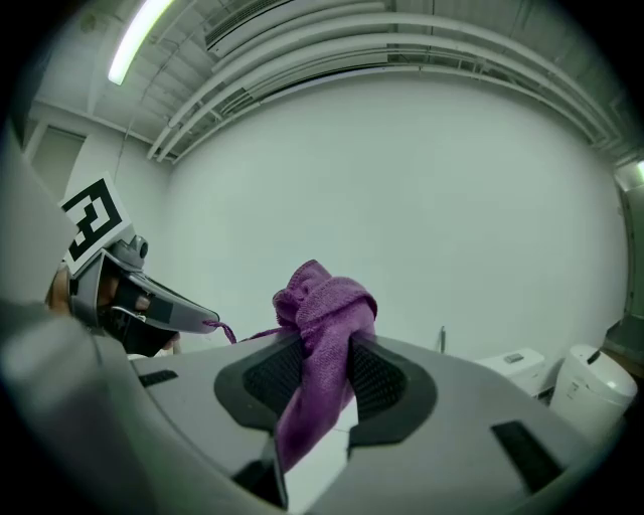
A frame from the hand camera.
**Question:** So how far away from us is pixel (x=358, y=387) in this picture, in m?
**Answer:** 0.084 m.

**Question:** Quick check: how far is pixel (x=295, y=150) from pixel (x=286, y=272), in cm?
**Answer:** 86.9 cm.

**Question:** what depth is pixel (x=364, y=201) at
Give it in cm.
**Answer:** 80.3 cm.

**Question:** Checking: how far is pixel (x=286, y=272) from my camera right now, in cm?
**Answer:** 93.9 cm.

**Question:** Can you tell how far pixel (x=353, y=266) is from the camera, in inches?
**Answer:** 31.9 in.

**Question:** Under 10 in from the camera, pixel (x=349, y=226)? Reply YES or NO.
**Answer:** NO.

